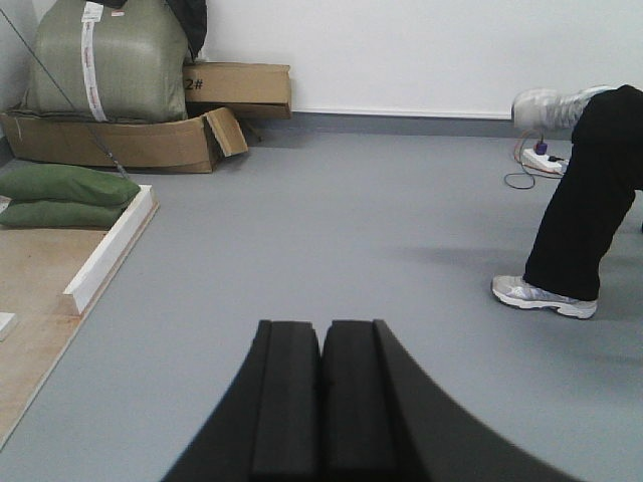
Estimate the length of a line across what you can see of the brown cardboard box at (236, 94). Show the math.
Real size ≈ 24.2 cm
Endpoints: (236, 116), (238, 63)
Size in the image = √((238 − 236)² + (116 − 63)²) = 53 px
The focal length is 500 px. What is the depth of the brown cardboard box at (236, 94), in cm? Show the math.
Depth = focal length × real size / size in the image = 500 × 24.2 / 53 = 228.3 cm
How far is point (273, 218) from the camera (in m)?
1.932
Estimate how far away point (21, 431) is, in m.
1.122
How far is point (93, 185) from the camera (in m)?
1.745
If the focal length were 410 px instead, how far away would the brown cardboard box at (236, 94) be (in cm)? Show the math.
Depth = focal length × real size / size in the image = 410 × 24.2 / 53 = 187.2 cm
